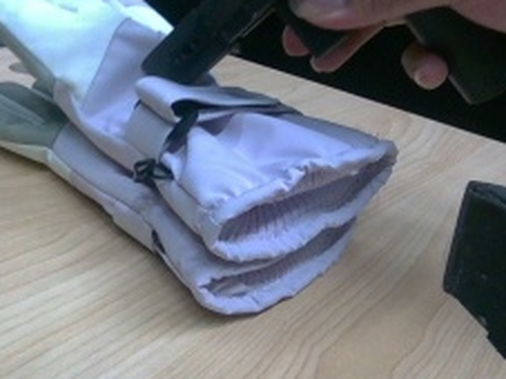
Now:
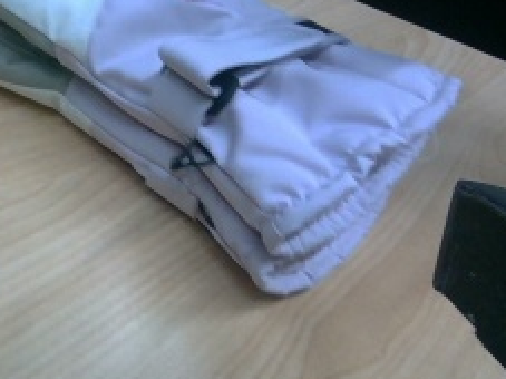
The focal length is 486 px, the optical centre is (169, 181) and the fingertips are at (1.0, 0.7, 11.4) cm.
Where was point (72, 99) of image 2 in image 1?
[58, 151]
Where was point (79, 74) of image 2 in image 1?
[70, 117]
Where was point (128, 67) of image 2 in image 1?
[117, 113]
